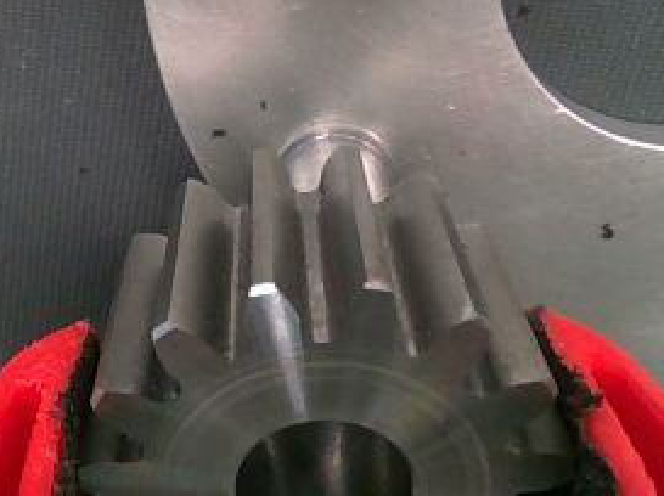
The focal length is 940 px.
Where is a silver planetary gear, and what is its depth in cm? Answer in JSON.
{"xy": [327, 392], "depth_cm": 7.8}
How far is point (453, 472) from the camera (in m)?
0.080
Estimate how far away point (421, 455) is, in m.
0.080
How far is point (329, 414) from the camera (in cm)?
7.9
